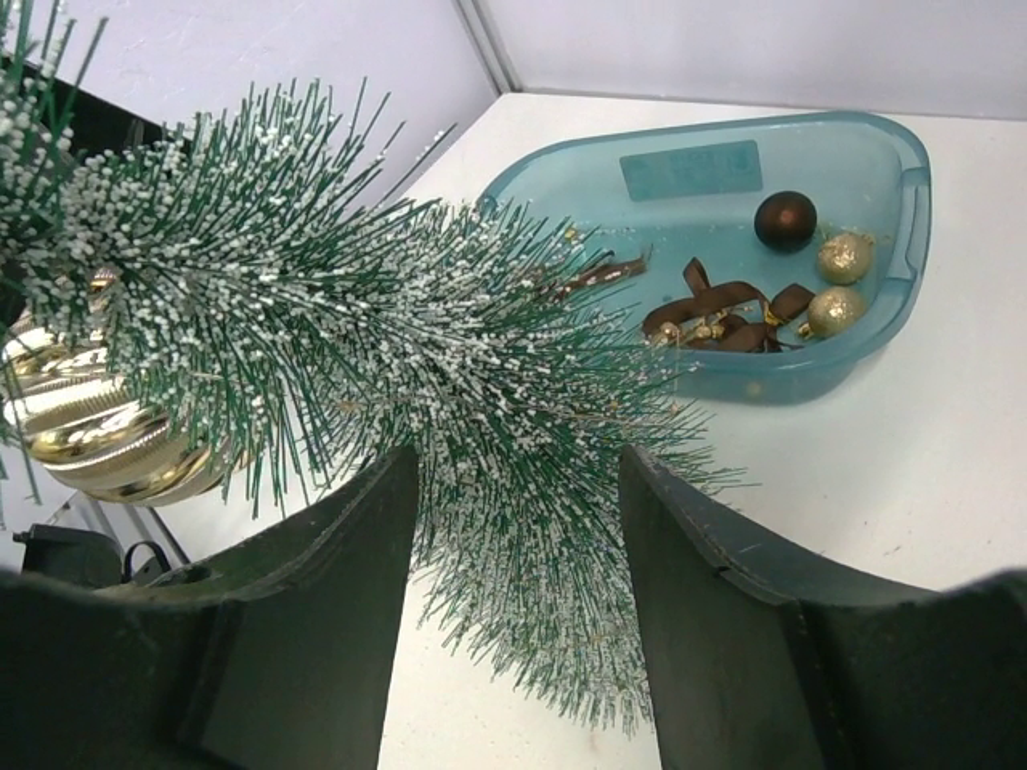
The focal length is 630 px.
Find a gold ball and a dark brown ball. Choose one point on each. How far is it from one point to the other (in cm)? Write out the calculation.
Gold ball: pixel (836, 308), depth ≈ 43.2 cm
Dark brown ball: pixel (787, 217), depth ≈ 49.3 cm
Offset in the image plane ≈ 8.0 cm
Depth offset = 49.3 − 43.2 = 6.1 cm
Distance = √(offset in the image plane² + depth offset²) = √(8.0² + 6.1²) = 10.1 cm
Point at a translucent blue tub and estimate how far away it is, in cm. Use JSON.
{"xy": [679, 193], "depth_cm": 57.5}
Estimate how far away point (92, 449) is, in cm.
16.8
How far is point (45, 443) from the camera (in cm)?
16.7
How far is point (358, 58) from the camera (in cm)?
77.5
